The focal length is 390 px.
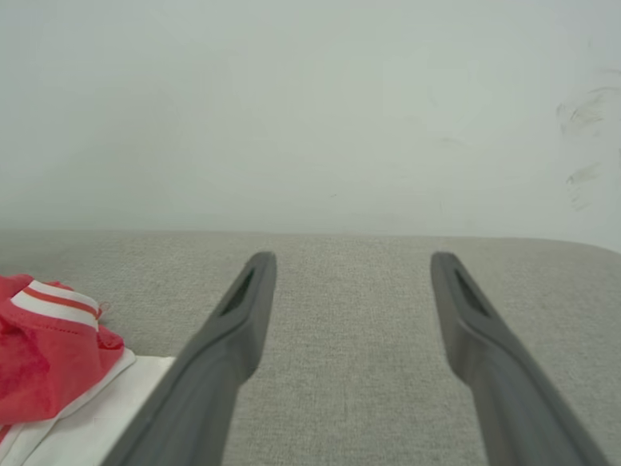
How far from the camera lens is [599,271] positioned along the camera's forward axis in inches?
13.96

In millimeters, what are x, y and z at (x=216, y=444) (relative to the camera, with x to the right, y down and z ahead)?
(-17, 38, 70)

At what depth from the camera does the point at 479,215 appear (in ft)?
1.910

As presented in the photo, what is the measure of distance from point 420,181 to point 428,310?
0.316m

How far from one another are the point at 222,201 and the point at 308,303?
35.4cm

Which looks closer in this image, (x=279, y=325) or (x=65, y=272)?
(x=279, y=325)

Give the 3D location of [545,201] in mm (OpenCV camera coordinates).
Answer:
(358, -50, 562)

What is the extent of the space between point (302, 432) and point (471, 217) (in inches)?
18.70

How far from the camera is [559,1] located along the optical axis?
0.450m

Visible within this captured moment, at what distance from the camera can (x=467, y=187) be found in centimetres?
56.5

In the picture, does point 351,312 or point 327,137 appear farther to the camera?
point 327,137

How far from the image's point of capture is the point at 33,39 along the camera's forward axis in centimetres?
54.0

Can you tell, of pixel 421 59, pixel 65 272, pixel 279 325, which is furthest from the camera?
pixel 421 59

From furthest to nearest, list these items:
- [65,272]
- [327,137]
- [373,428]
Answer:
1. [327,137]
2. [65,272]
3. [373,428]

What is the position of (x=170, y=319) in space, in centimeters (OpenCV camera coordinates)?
(-10.1, 6.3, 29.0)

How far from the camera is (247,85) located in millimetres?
536

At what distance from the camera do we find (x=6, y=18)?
53.2cm

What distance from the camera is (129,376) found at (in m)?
0.243

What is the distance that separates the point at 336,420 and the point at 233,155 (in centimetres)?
44.6

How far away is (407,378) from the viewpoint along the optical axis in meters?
0.236

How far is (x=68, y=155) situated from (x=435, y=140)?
1.775 feet

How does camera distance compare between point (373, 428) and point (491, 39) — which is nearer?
point (373, 428)

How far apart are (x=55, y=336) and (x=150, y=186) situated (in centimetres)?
43.7
